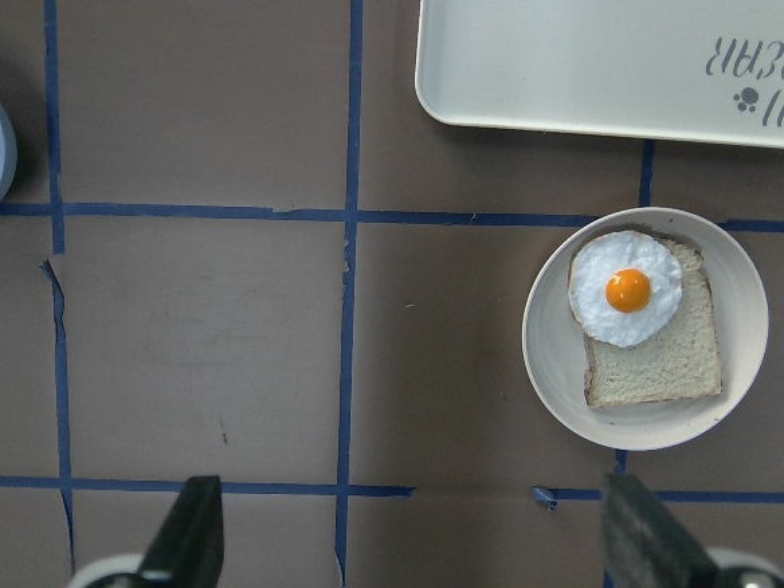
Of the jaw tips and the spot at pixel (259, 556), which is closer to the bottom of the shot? The spot at pixel (259, 556)
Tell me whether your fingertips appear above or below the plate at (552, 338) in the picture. Below
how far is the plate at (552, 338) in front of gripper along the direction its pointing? Roughly 35.8 centimetres
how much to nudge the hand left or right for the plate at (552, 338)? Right 14.7 centimetres
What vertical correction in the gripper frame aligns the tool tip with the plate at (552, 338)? Down 4.2 centimetres
